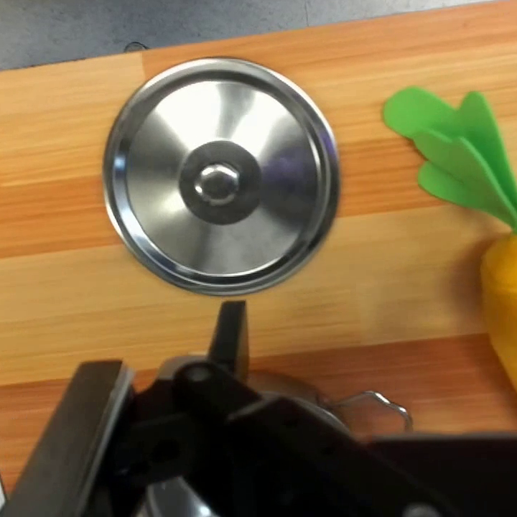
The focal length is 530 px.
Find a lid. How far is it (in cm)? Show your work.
Pixel: (221, 171)
Edge pixels: (104, 184), (338, 168)
Size in pixels = sqrt((338 - 104)^2 + (184 - 168)^2) = 235 px
True size: about 9.9 cm
Depth = focal length * true size / size in pixels = 530 * 9.9 / 235 = 22.3 cm
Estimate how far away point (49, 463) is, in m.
0.083
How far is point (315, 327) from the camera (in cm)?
23.7
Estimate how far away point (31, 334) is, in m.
0.242
